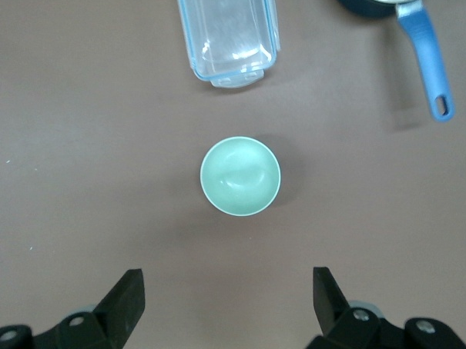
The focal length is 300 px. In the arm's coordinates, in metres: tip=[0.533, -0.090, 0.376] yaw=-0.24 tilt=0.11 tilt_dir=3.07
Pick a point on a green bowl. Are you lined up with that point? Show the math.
Green bowl: pixel (240, 171)
Where the gripper would land: (263, 170)
Error right in the image: about -0.042 m
Error up in the image: about -0.002 m
Image right, in the arm's axes = (cos(yaw), sin(yaw)) = (cos(-0.24), sin(-0.24)) = (0.971, -0.238)
Image up, in the arm's axes = (-sin(yaw), cos(yaw)) = (0.238, 0.971)
Move = error right * image right + error up * image up = -0.042 * (0.971, -0.238) + (-0.002) * (0.238, 0.971) = (-0.041, 0.008) m
Goal = tip + move = (0.533, -0.090) + (-0.041, 0.008) = (0.492, -0.082) m
Distance to move = sqrt((-0.041)^2 + 0.008^2) = 0.042 m
Lined up (within 0.02 m)? 0.042 >= 0.02, so no
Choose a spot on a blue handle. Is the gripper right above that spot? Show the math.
Blue handle: pixel (413, 18)
Where the gripper would land: (263, 170)
Error right in the image: about 0.218 m
Error up in the image: about 0.229 m
Image right, in the arm's axes = (cos(yaw), sin(yaw)) = (cos(-0.24), sin(-0.24)) = (0.971, -0.238)
Image up, in the arm's axes = (-sin(yaw), cos(yaw)) = (0.238, 0.971)
Move = error right * image right + error up * image up = 0.218 * (0.971, -0.238) + 0.229 * (0.238, 0.971) = (0.266, 0.170) m
Goal = tip + move = (0.533, -0.090) + (0.266, 0.170) = (0.799, 0.080) m
Distance to move = sqrt(0.266^2 + 0.170^2) = 0.316 m
Lined up (within 0.02 m)? 0.316 >= 0.02, so no
